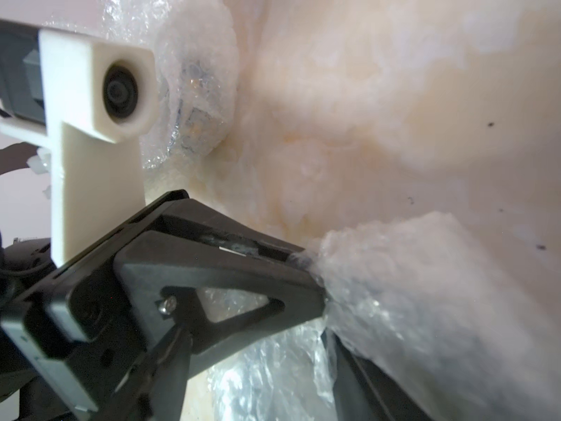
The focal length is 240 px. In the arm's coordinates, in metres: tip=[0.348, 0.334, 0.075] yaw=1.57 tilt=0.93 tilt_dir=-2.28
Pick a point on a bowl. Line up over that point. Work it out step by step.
Bowl: pixel (193, 94)
Spot straight below the gripper: (270, 335)
Offset right in the image ≈ -0.077 m
Offset up in the image ≈ 0.128 m
Image right, in the arm's axes = (cos(yaw), sin(yaw)) = (cos(1.57), sin(1.57)) = (0.001, 1.000)
Image up, in the arm's axes = (-sin(yaw), cos(yaw)) = (-1.000, 0.001)
Move = offset right × image right + offset up × image up = -0.077 × (0.001, 1.000) + 0.128 × (-1.000, 0.001) = (-0.128, -0.077) m
Target = tip + move = (0.348, 0.334) + (-0.128, -0.077) = (0.220, 0.257) m
Distance to move = √((-0.128)² + (-0.077)²) = 0.149 m
Lined up to begin with (within 0.02 m)? 0.149 ≥ 0.02, so no
